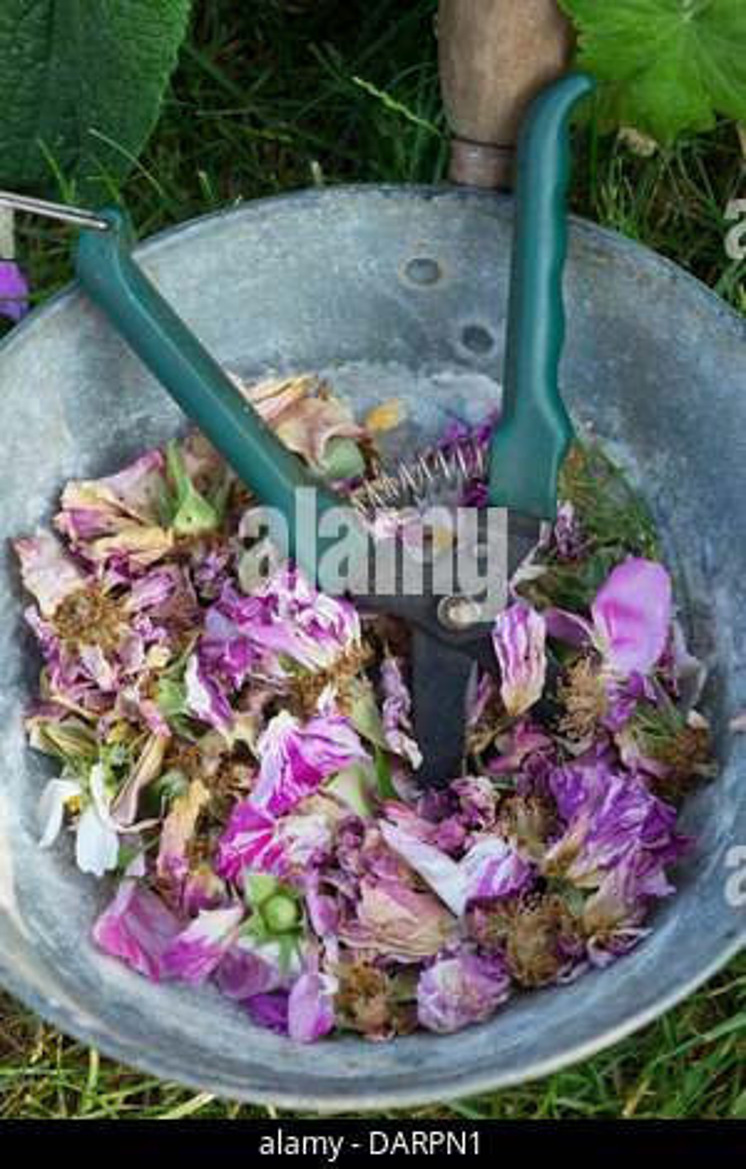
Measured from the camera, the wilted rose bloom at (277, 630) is twenty-six inches away.
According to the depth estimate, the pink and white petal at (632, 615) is twenty-six inches from the camera.
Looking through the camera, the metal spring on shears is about twenty-seven inches away.
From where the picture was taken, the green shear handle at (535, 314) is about twenty-six inches away.
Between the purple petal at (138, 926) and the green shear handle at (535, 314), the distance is eight inches.
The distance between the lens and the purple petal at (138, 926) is twenty-six inches.
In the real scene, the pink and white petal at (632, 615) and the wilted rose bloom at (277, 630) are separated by four inches, point to point.
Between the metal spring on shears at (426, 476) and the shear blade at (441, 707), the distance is three inches.
